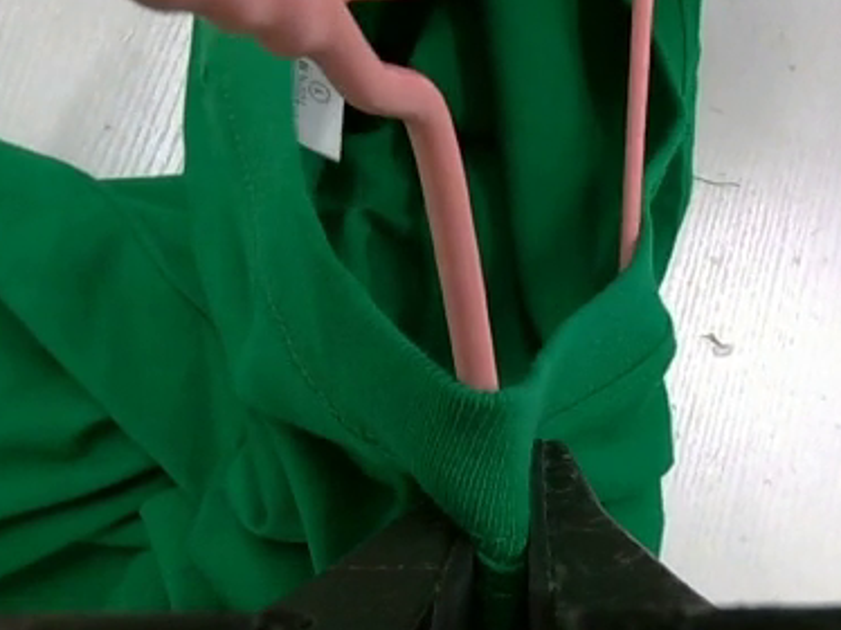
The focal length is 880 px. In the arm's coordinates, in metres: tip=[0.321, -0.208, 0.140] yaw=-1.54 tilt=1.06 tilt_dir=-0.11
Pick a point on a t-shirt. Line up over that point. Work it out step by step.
T-shirt: pixel (70, 394)
Where the gripper would land: (429, 476)
Error right in the picture ≈ -0.094 m
Error up in the picture ≈ 0.020 m
Picture right, in the arm's axes = (cos(yaw), sin(yaw)) = (cos(-1.54), sin(-1.54)) = (0.031, -1.000)
Picture up, in the arm's axes = (-sin(yaw), cos(yaw)) = (1.000, 0.031)
Move = error right × picture right + error up × picture up = -0.094 × (0.031, -1.000) + 0.020 × (1.000, 0.031) = (0.017, 0.095) m
Goal = tip + move = (0.321, -0.208) + (0.017, 0.095) = (0.338, -0.113) m
Length of the move = √(0.017² + 0.095²) = 0.097 m
Already lined up (within 0.02 m)? 0.097 ≥ 0.02, so no
